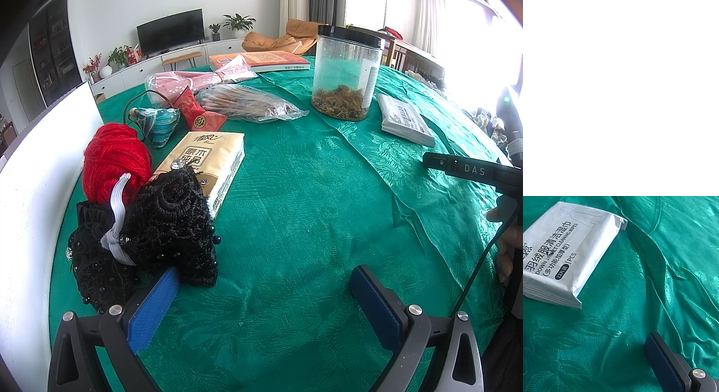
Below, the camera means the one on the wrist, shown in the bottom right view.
real distance the spot at column 636, row 278 to the soft white wipes packet seen at column 554, row 254 (metres) = 0.068
the soft white wipes packet seen at column 554, row 254 depth value (metres) = 0.134
more distant: the spot at column 669, row 275 or the spot at column 594, row 315 = spot at column 669, row 275
the spot at column 526, row 226 or the spot at column 646, row 334 in front = spot at column 646, row 334
the spot at column 531, row 201 or the spot at column 636, row 278 nearer camera = spot at column 636, row 278
lens-to-spot at column 702, row 312 distance (metres) = 0.143
Euclidean the spot at column 531, row 201–the spot at column 594, row 315 (metres) = 0.193
